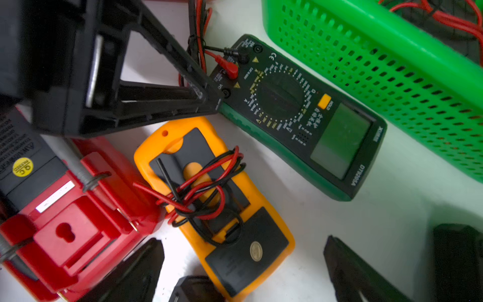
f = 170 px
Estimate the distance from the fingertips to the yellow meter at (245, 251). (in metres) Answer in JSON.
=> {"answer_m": 0.035}
